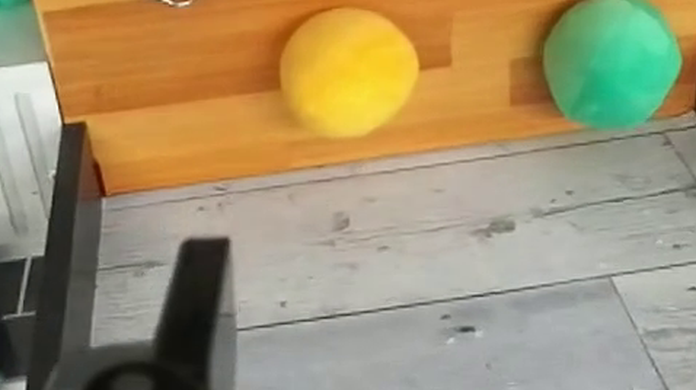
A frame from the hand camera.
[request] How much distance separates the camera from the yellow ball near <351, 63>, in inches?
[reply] 20.2
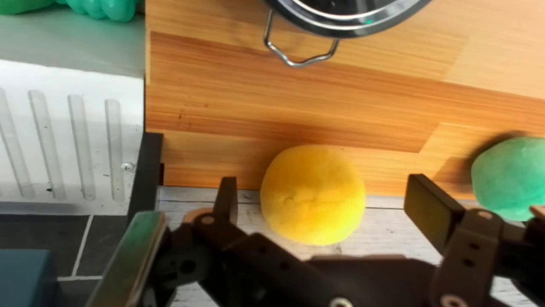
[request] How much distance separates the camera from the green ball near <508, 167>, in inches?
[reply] 8.5
